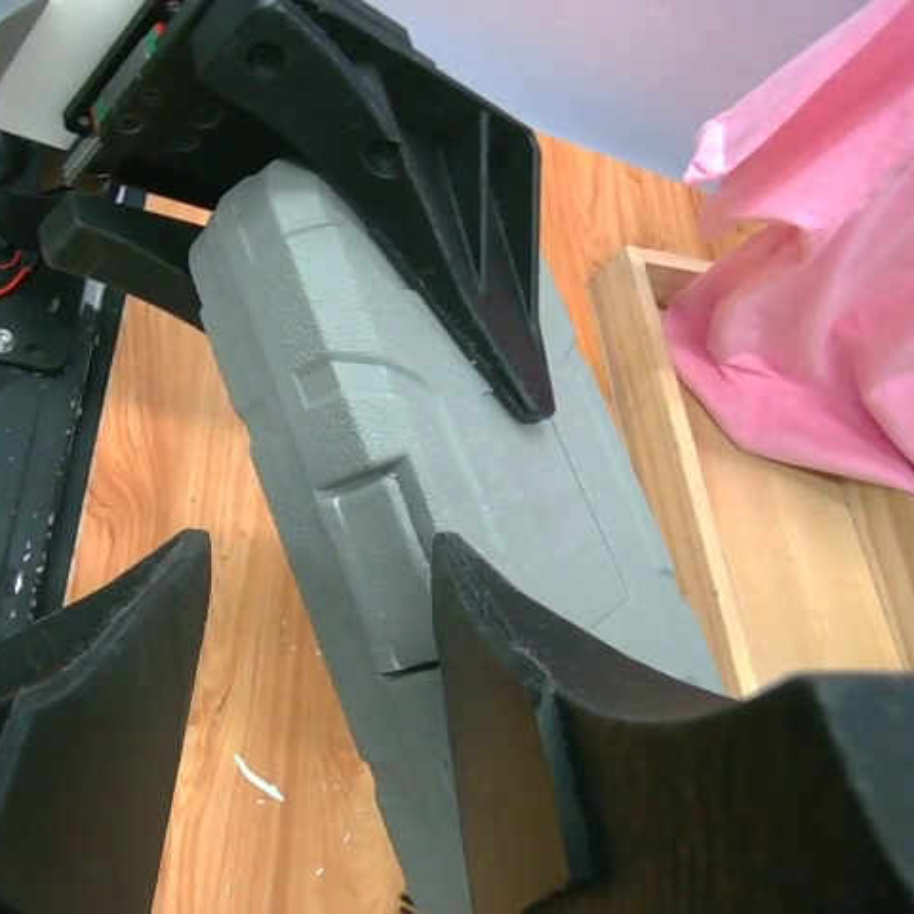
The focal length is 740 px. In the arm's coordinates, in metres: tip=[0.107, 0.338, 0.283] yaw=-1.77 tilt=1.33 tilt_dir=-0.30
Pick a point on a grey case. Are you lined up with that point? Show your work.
Grey case: pixel (387, 446)
Spot straight below the gripper: (284, 578)
Error right in the image ~ 0.014 m
Error up in the image ~ 0.023 m
Image right, in the arm's axes = (cos(yaw), sin(yaw)) = (cos(-1.77), sin(-1.77)) = (-0.198, -0.980)
Image up, in the arm's axes = (-sin(yaw), cos(yaw)) = (0.980, -0.198)
Move = error right * image right + error up * image up = 0.014 * (-0.198, -0.980) + 0.023 * (0.980, -0.198) = (0.020, -0.018) m
New position = tip + move = (0.107, 0.338) + (0.020, -0.018) = (0.127, 0.320) m
Length of the move = sqrt(0.020**2 + (-0.018)**2) = 0.027 m
Lined up (within 0.02 m)? 0.027 >= 0.02, so no
